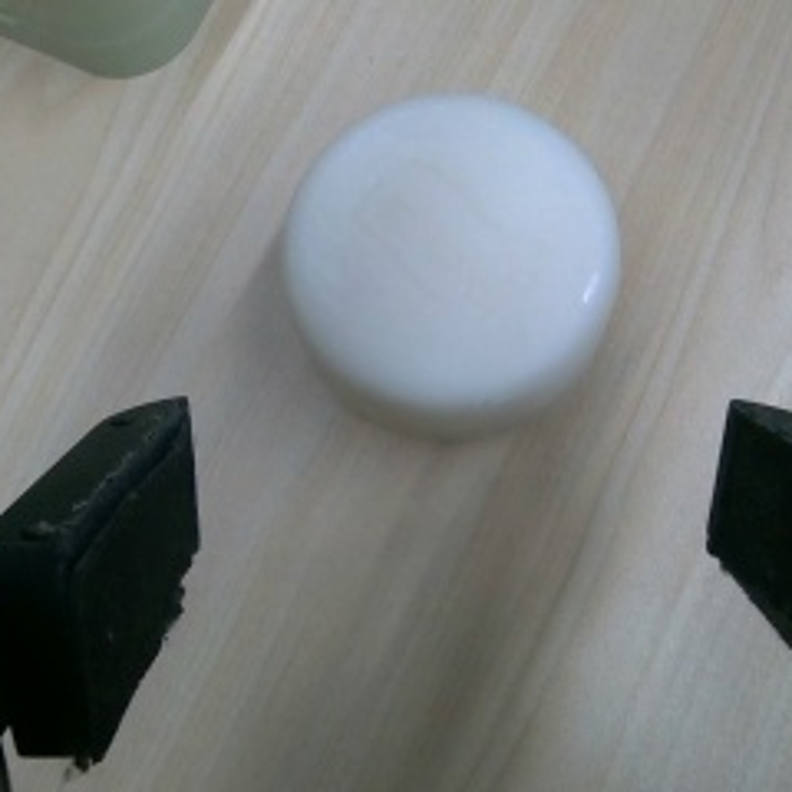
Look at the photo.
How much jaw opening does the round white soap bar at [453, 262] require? Approximately 0.064 meters.
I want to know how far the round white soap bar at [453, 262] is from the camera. It's about 0.131 meters away.
